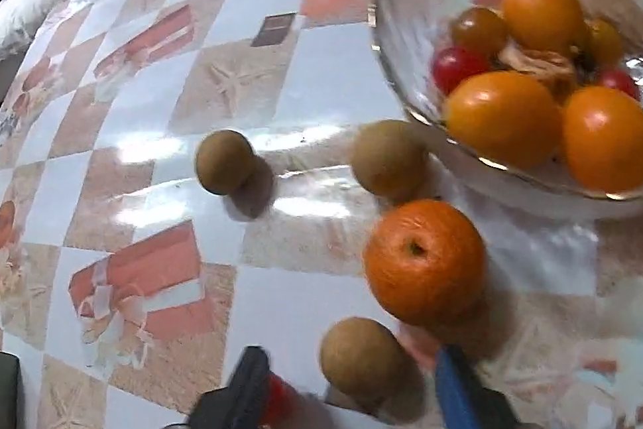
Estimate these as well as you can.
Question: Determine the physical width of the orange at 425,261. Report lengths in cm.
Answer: 4

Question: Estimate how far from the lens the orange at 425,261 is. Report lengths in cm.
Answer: 11

